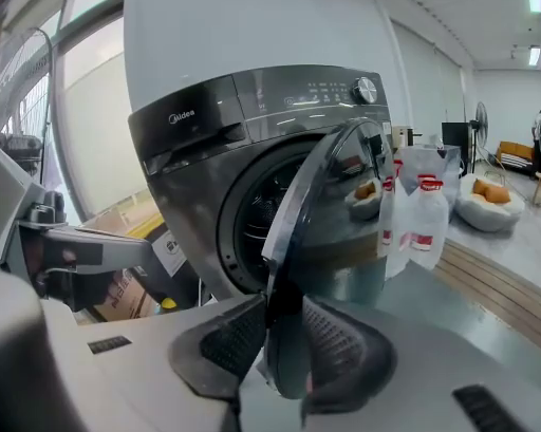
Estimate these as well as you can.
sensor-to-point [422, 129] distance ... 65.9 in
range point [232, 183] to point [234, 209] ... 2.0 in
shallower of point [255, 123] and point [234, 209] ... Point [255, 123]
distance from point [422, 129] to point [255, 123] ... 117.9 in
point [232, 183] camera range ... 11.4 in
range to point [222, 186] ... 11.3 in
